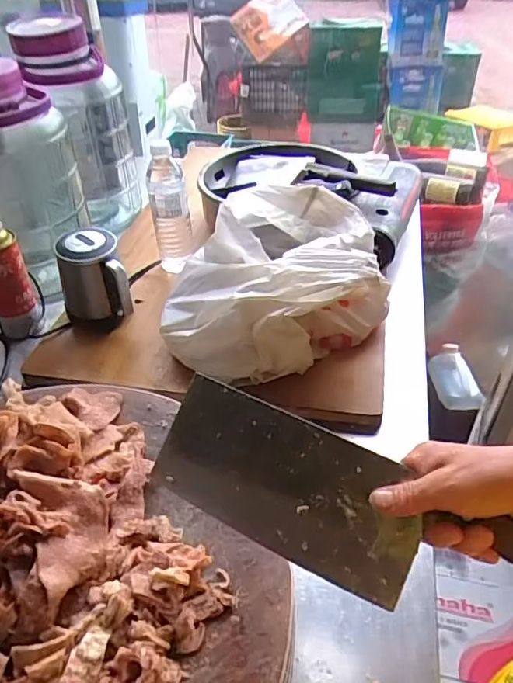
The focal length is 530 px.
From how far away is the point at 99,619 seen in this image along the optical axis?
0.394 m

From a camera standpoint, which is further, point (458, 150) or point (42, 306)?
point (458, 150)

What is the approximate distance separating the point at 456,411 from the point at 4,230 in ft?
4.009

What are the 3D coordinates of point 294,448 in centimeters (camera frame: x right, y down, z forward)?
(2.9, 8.4, 41.2)

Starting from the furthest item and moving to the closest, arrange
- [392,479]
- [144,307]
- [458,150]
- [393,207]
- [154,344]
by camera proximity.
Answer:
[458,150] > [393,207] > [144,307] > [154,344] > [392,479]

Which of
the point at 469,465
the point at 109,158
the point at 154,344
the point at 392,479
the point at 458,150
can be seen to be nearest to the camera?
the point at 469,465

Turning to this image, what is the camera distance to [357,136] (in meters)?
1.893

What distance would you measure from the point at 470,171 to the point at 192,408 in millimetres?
1473

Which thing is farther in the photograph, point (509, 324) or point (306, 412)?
point (509, 324)

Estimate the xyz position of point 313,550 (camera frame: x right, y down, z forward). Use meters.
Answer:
(0.043, 0.158, 0.397)

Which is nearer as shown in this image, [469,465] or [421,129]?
[469,465]

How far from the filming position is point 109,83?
2.907 ft

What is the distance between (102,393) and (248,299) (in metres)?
0.205

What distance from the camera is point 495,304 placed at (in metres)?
1.755

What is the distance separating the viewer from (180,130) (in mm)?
2013

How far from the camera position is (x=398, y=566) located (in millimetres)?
382

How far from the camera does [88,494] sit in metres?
0.446

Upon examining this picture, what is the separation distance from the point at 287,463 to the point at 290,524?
0.046 meters

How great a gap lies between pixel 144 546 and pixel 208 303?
325 mm

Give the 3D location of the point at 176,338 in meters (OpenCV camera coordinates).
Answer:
(-0.105, -0.004, 0.688)

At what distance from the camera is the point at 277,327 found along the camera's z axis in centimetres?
63.5

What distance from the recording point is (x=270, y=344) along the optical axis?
2.142 ft

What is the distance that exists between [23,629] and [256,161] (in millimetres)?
857
